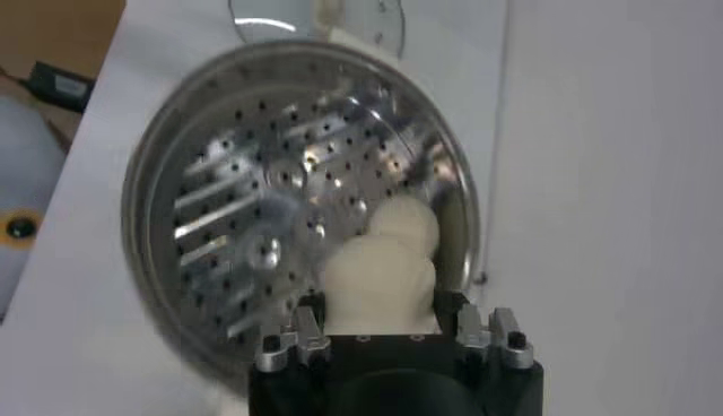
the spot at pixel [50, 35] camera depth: 109 cm
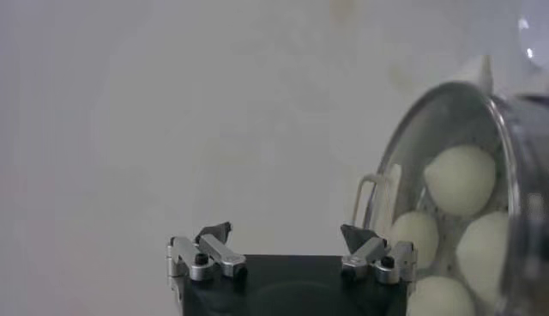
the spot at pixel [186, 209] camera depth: 64 cm
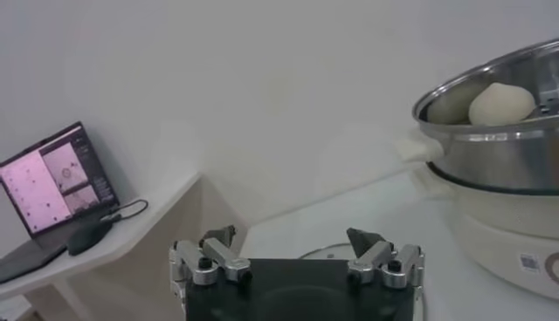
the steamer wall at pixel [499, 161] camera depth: 27 cm
